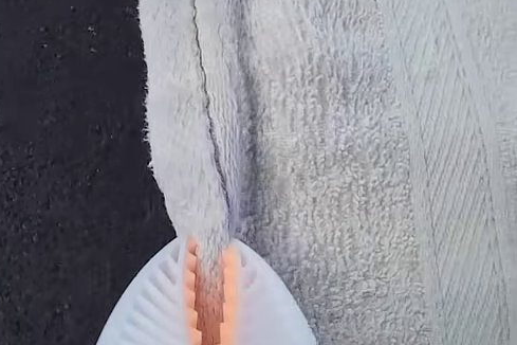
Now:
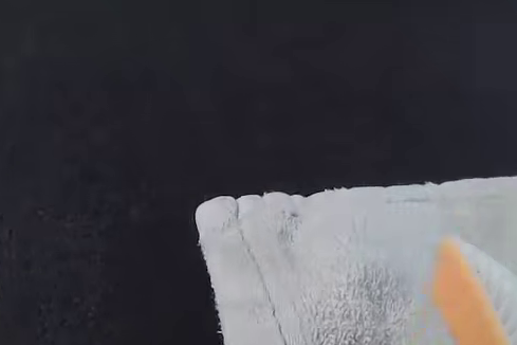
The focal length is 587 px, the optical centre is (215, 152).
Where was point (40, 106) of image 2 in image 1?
out of view
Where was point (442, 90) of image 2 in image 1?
out of view
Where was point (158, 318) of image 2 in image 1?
out of view
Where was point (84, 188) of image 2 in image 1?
out of view
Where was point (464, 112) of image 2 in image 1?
out of view
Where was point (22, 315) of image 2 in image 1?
out of view
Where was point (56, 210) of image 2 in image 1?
out of view
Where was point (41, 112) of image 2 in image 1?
out of view
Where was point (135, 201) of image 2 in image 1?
out of view
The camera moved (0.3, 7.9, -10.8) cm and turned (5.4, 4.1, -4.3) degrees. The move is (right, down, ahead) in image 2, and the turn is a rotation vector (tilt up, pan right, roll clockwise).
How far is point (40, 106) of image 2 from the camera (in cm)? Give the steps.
Match in image 1: out of view, so can't triangulate
Depth by eye ≈ 19.7 cm
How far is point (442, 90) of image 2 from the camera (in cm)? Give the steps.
Match in image 1: out of view, so can't triangulate
Depth by eye ≈ 23.3 cm
